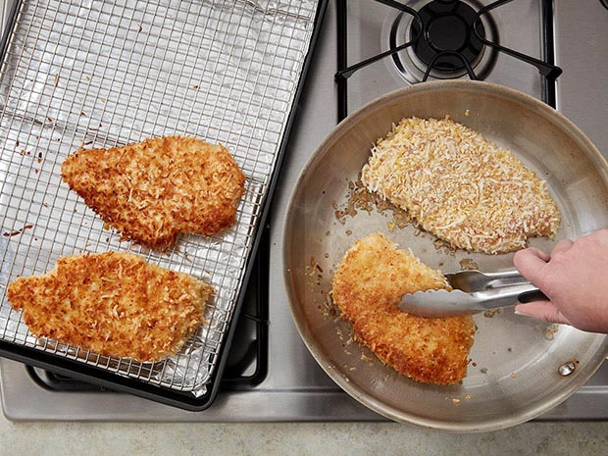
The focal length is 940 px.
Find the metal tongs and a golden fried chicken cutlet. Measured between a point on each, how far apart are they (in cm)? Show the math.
Metal tongs: pixel (472, 295), depth ≈ 78.2 cm
Golden fried chicken cutlet: pixel (112, 305), depth ≈ 80.9 cm
Gap in the image plane ≈ 30.5 cm
Depth gap = 80.9 − 78.2 = 2.7 cm
Straight-line distance = √(gap in the image plane² + depth gap²) = √(30.5² + 2.7²) = 30.6 cm
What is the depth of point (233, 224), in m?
0.835
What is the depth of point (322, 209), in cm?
85.5
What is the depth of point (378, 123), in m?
0.837
